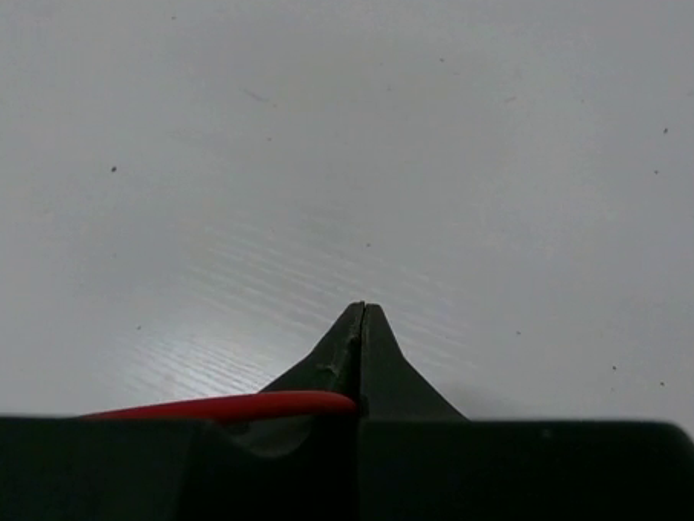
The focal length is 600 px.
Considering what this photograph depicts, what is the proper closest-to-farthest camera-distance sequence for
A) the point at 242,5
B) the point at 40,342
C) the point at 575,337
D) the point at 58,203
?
the point at 575,337, the point at 40,342, the point at 58,203, the point at 242,5

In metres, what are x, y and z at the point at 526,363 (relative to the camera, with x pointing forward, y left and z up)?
(0.225, -0.068, -0.039)

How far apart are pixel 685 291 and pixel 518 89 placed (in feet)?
0.371

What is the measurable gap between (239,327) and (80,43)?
0.643 ft

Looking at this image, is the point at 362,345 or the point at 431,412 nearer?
the point at 431,412

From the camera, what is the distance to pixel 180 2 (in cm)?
33.1

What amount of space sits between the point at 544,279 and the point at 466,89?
3.83 inches

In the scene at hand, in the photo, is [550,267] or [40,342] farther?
[40,342]

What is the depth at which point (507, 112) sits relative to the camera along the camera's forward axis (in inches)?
10.39

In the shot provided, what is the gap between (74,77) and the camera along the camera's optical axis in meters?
0.327

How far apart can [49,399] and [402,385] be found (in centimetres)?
21.8

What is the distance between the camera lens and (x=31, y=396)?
0.870 ft

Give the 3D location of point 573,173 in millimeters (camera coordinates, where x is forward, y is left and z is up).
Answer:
(247, -96, 36)

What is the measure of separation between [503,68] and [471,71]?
0.049ft

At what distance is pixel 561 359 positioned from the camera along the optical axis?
0.730 ft

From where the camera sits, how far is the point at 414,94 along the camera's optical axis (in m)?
0.278

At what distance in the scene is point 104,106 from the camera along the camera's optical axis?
31.5cm

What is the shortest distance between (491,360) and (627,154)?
10.6 centimetres

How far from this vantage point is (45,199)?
11.86 inches

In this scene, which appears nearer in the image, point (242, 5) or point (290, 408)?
point (290, 408)

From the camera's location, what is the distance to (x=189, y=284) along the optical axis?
0.878ft

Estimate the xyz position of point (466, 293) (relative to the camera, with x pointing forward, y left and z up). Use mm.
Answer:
(239, -48, -13)

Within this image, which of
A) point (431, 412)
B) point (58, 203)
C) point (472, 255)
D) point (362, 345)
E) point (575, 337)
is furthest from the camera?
point (58, 203)
